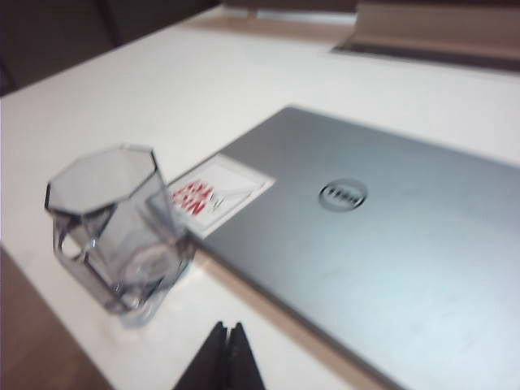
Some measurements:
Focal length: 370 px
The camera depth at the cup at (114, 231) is 24.2 cm.
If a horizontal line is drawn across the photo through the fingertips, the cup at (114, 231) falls above it.
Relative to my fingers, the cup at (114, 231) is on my left.
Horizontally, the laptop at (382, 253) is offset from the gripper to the right.
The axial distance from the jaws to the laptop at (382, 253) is 14.7 cm.
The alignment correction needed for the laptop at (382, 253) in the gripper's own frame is 9.2 cm to the right and 9.6 cm down.
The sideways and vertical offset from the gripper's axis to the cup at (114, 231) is 9.2 cm to the left and 6.6 cm down.
